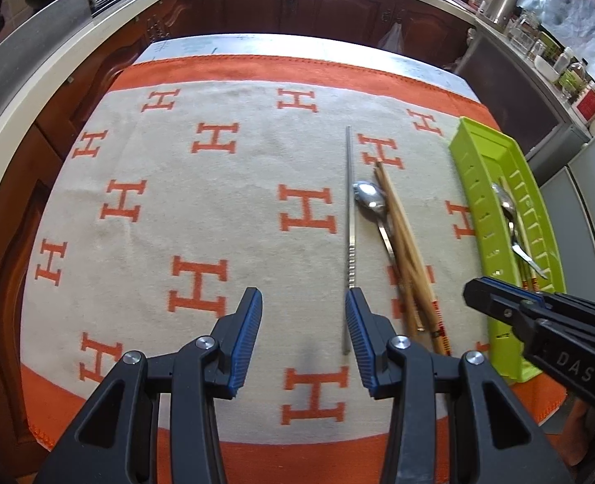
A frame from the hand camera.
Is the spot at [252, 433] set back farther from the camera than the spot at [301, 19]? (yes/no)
no

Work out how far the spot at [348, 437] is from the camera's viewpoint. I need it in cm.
14.8 cm

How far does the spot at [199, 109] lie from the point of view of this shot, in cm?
24.8 cm

